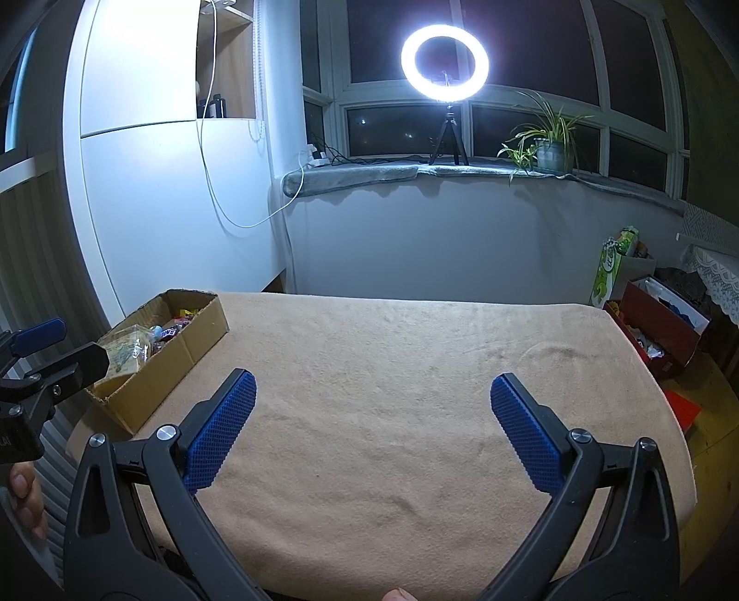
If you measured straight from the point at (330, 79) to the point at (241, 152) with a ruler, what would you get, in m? About 0.965 m, straight-line.
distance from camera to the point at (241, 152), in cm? 66.5 cm or so.
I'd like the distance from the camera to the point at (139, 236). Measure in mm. Approximately 389 mm.
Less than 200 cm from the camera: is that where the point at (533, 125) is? yep
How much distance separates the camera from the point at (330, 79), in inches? The depth is 48.2 in.
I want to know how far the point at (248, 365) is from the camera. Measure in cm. Approximately 35.3 cm.
